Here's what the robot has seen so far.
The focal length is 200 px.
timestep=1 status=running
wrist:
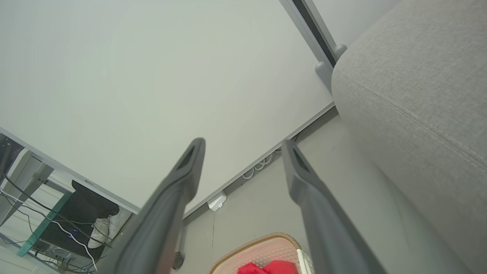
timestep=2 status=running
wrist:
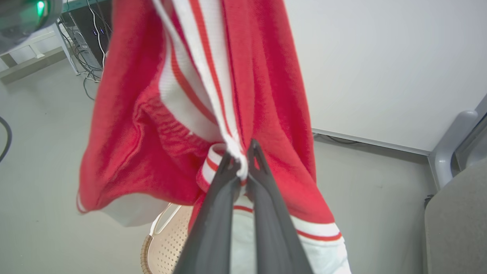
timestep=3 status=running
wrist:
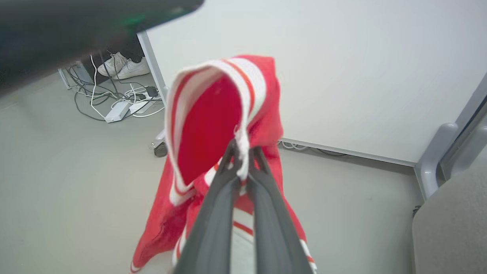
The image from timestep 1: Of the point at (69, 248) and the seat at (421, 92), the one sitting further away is the point at (69, 248).
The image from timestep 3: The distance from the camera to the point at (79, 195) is 71.4 cm.
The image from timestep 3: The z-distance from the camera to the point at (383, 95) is 49.7 cm.
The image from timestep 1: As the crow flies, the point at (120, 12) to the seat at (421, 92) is 67.0 cm.
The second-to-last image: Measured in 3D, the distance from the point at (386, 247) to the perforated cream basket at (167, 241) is 52.7 cm.
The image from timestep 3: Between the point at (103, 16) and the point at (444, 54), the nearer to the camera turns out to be the point at (103, 16).
